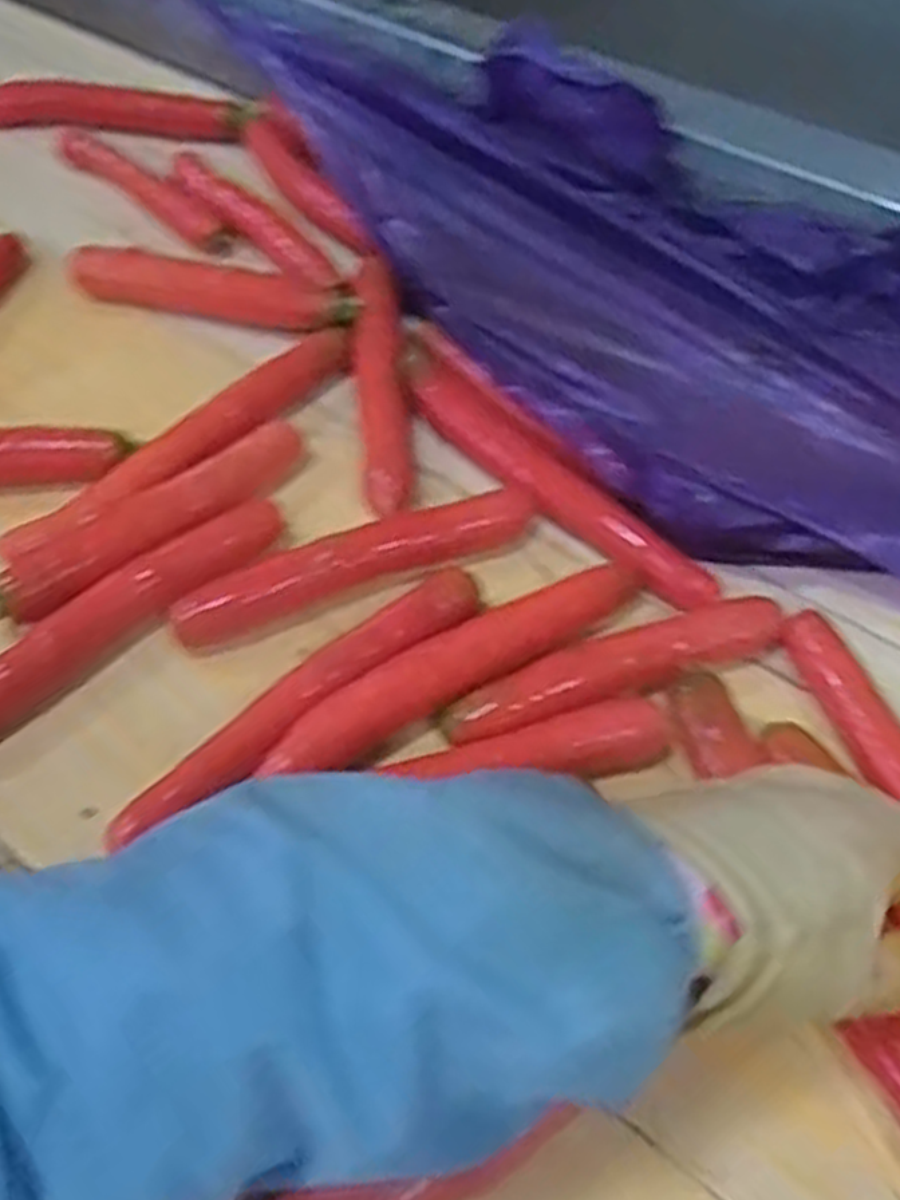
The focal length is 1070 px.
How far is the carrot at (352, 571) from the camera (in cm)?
64.3
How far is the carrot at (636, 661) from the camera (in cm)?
58.3
